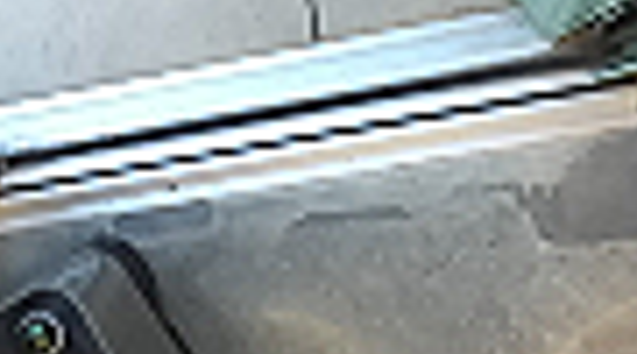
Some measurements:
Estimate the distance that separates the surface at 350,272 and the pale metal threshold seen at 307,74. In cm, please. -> 30.7 cm
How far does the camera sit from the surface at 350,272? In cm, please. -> 96.2 cm
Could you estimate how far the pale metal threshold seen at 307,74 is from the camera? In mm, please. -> 968 mm
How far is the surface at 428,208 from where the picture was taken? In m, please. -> 0.952 m
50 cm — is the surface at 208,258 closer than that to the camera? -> no
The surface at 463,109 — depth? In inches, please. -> 37.3 in
